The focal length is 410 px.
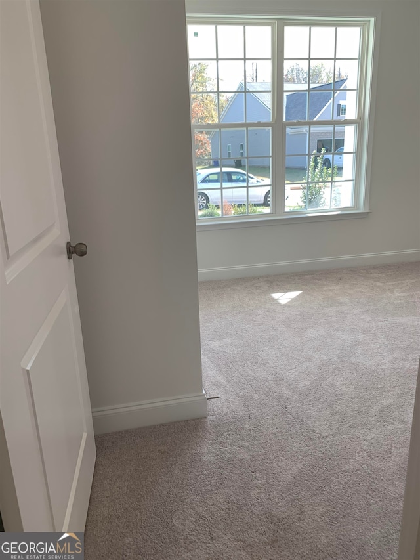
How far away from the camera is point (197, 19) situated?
3.56 meters

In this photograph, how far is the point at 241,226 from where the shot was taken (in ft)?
13.3

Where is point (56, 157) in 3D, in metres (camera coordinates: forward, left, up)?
(1.37, 0.51, 0.40)

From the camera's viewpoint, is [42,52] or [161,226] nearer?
[42,52]

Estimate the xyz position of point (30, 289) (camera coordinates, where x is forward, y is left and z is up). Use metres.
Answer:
(0.97, 0.42, -0.02)

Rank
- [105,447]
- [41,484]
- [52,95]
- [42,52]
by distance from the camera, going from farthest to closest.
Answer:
[105,447], [52,95], [42,52], [41,484]

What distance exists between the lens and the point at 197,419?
6.64 feet

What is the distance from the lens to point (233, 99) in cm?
385

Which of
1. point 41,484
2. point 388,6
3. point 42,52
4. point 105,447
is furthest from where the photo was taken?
point 388,6

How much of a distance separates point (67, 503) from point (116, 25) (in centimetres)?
163

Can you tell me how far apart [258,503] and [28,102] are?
1.50 metres

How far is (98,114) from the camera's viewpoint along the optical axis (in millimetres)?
1598

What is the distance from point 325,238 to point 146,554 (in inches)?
138

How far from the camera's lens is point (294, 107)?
398cm

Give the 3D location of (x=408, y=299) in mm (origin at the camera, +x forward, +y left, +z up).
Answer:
(3473, -1661, -159)

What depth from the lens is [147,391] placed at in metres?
1.96

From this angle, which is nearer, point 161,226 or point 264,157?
point 161,226

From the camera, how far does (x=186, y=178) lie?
5.69ft

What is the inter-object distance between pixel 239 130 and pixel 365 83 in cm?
129

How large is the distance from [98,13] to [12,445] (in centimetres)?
147

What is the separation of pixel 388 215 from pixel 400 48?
156cm

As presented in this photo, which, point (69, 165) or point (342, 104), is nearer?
point (69, 165)

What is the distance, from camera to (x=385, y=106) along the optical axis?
158 inches
